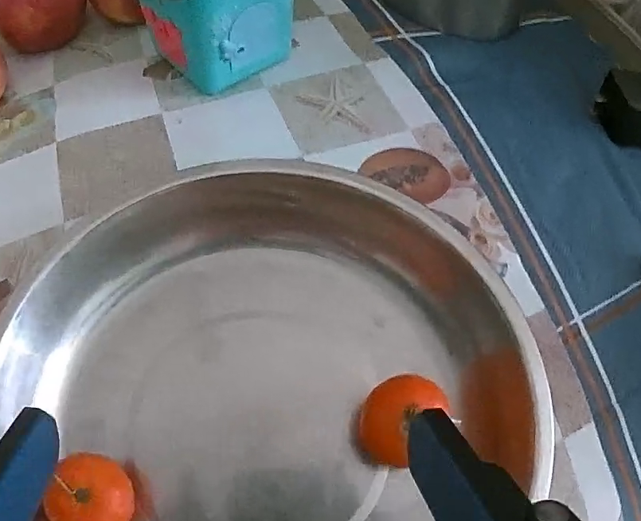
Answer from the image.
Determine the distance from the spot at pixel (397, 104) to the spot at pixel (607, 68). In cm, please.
As the crow flies, the spot at pixel (397, 104) to the spot at pixel (607, 68) is 21.5 cm.
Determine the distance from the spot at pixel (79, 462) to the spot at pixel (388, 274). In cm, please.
As the crow flies, the spot at pixel (79, 462) to the spot at pixel (388, 274) is 15.5 cm.
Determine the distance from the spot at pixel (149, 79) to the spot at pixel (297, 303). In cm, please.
As the crow flies, the spot at pixel (149, 79) to the spot at pixel (297, 303) is 18.0 cm.
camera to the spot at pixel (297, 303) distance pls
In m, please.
From the viewpoint of this photo, the spot at pixel (297, 303) is 0.221 m away.
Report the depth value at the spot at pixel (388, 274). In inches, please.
The distance from the camera to the spot at pixel (388, 274) is 8.8 in.
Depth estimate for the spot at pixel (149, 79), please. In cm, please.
The spot at pixel (149, 79) appears at a camera distance of 28.5 cm.
